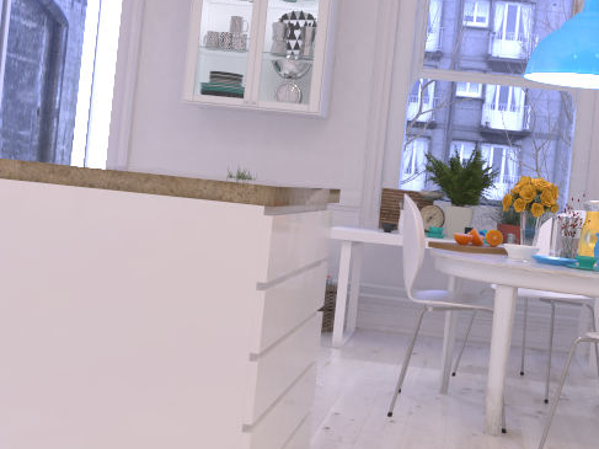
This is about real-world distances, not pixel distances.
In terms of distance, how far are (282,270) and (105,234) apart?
1.38ft

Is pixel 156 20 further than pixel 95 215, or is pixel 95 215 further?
pixel 156 20

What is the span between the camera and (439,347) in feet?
20.0

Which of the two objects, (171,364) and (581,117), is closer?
(171,364)

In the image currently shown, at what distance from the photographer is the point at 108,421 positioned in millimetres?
2452

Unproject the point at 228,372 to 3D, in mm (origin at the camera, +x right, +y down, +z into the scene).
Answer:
(-154, 321, 2406)

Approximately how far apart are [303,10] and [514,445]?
323cm

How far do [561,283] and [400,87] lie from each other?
2.97 meters

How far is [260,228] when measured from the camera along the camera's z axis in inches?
94.0

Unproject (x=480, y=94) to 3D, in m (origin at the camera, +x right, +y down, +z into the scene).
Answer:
(1.64, -1.18, 9.79)

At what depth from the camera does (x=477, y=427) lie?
410 cm

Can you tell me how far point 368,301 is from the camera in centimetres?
664

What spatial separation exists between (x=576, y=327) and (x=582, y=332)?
32 centimetres

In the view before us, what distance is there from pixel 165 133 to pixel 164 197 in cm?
446

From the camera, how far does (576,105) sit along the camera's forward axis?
6503 mm

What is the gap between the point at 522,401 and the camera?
4697mm

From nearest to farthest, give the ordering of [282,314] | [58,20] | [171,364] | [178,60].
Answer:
[171,364] < [282,314] < [178,60] < [58,20]

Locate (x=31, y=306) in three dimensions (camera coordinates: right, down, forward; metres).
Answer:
(-0.60, 0.18, 2.47)

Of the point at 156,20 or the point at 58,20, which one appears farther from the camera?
the point at 58,20

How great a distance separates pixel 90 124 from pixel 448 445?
4.87 meters

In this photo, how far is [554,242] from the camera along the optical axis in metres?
4.57

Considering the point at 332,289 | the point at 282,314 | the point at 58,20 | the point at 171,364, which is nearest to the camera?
the point at 171,364

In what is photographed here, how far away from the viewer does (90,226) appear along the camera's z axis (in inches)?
96.3
